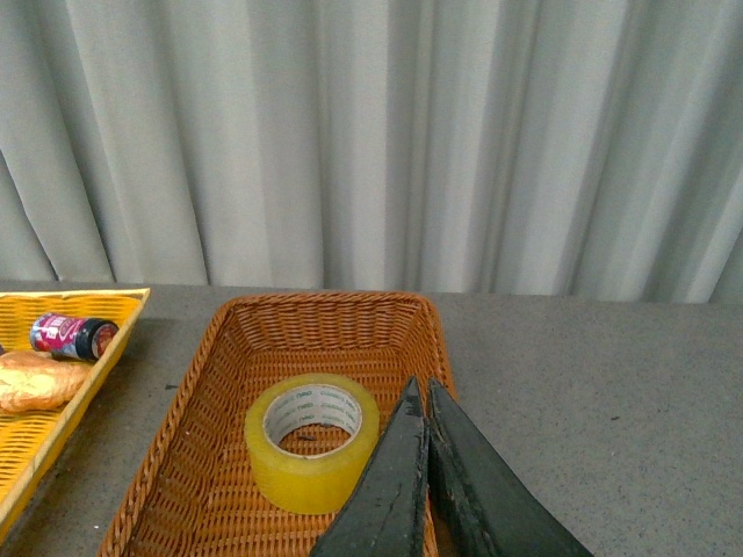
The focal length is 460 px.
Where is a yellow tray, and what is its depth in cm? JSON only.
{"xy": [31, 435], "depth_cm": 43.4}
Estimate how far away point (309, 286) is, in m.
0.697
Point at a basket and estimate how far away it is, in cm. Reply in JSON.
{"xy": [192, 501], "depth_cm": 36.1}
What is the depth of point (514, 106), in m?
0.587
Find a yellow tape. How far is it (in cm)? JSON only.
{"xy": [314, 484], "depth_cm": 34.1}
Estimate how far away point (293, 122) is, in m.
0.557
